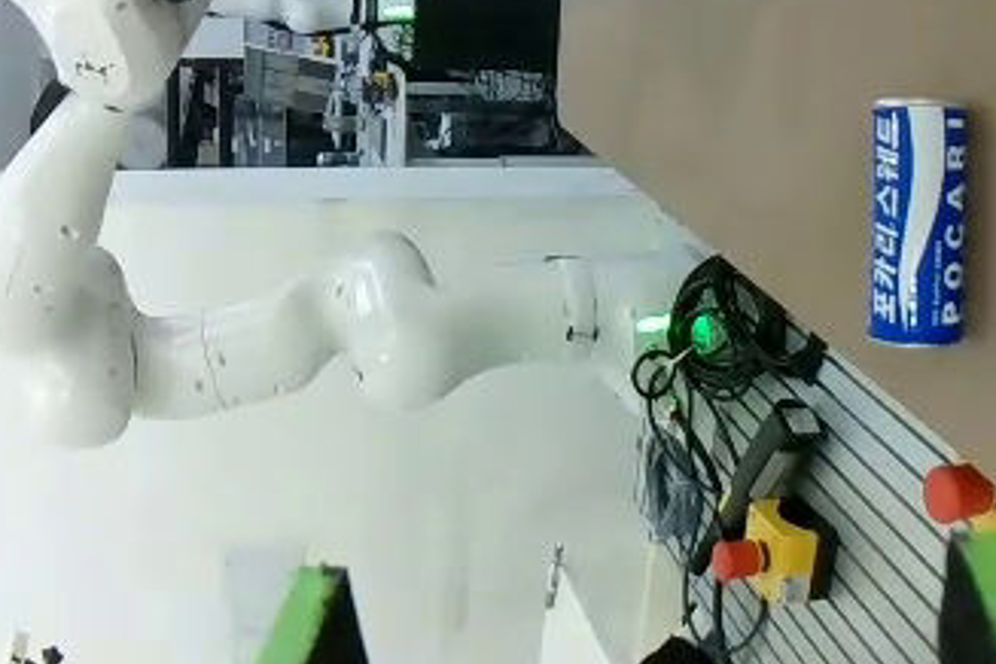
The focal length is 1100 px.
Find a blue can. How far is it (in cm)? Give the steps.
Pixel: (921, 138)
Opposite edges: (917, 346), (921, 102)
Apparent size = √((921 - 917)² + (346 - 102)²) = 244 px
Actual size ≈ 12.9 cm
Depth = focal length × actual size / apparent size = 1100 × 12.9 / 244 = 58.2 cm
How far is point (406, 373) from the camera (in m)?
1.081
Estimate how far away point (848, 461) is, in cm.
93.4
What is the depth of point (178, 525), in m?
1.988
